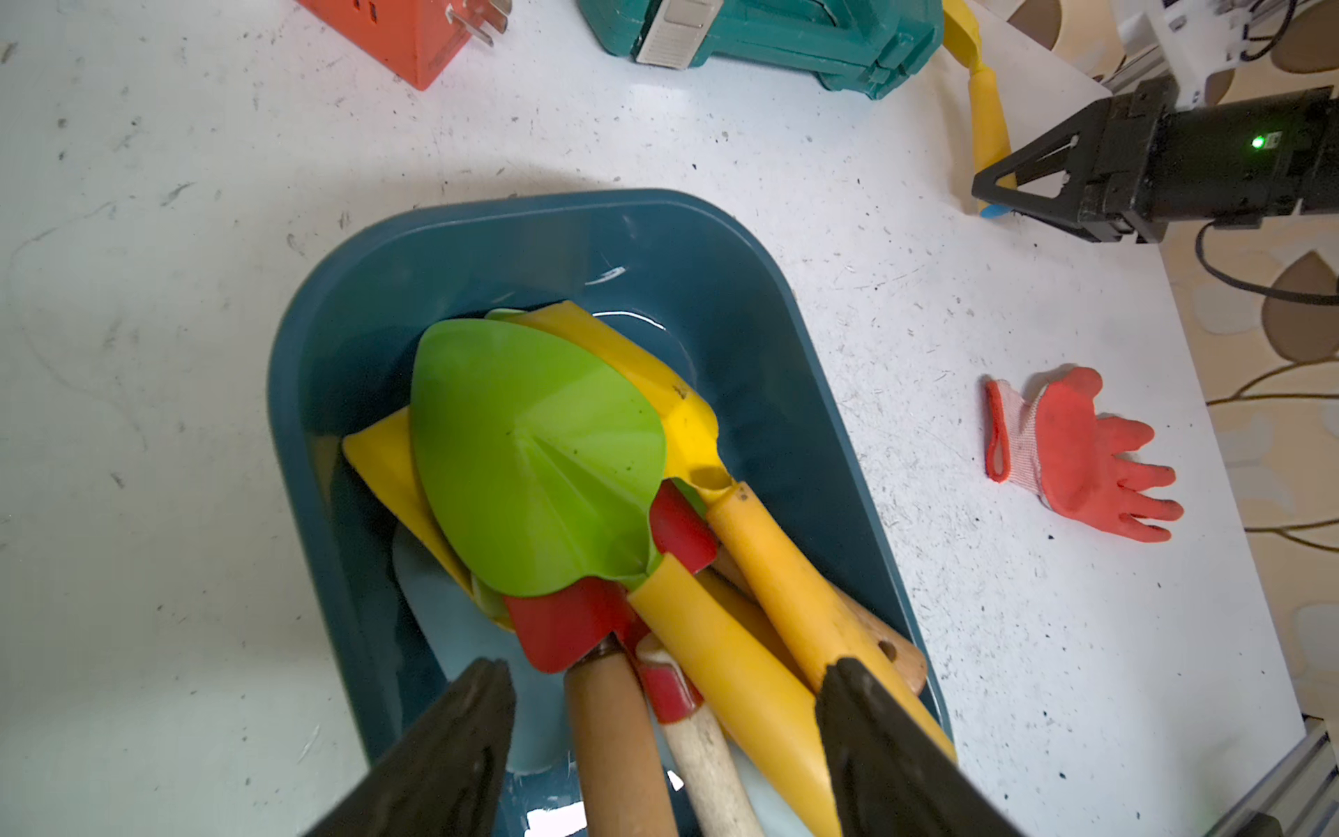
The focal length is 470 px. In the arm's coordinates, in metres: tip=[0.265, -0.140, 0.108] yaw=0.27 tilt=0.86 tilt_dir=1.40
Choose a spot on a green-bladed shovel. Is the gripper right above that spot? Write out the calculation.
Green-bladed shovel: pixel (529, 463)
Where the gripper would land: (601, 649)
Error right in the picture ≈ -0.023 m
Error up in the picture ≈ 0.047 m
Picture right, in the arm's axes = (cos(yaw), sin(yaw)) = (cos(0.27), sin(0.27)) = (0.964, 0.267)
Picture up, in the arm's axes = (-sin(yaw), cos(yaw)) = (-0.267, 0.964)
Move = error right * picture right + error up * picture up = -0.023 * (0.964, 0.267) + 0.047 * (-0.267, 0.964) = (-0.035, 0.039) m
Target = tip + move = (0.265, -0.140) + (-0.035, 0.039) = (0.230, -0.101) m
Length of the move = sqrt((-0.035)^2 + 0.039^2) = 0.052 m
Lined up (within 0.02 m)? 0.052 >= 0.02, so no
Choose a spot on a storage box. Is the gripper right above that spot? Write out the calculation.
Storage box: pixel (653, 238)
Where the gripper would land: (601, 649)
Error right in the picture ≈ 0.021 m
Error up in the picture ≈ 0.141 m
Picture right, in the arm's axes = (cos(yaw), sin(yaw)) = (cos(0.27), sin(0.27)) = (0.964, 0.267)
Picture up, in the arm's axes = (-sin(yaw), cos(yaw)) = (-0.267, 0.964)
Move = error right * picture right + error up * picture up = 0.021 * (0.964, 0.267) + 0.141 * (-0.267, 0.964) = (-0.017, 0.142) m
Target = tip + move = (0.265, -0.140) + (-0.017, 0.142) = (0.248, 0.002) m
Length of the move = sqrt((-0.017)^2 + 0.142^2) = 0.143 m
Lined up (within 0.02 m)? 0.143 >= 0.02, so no
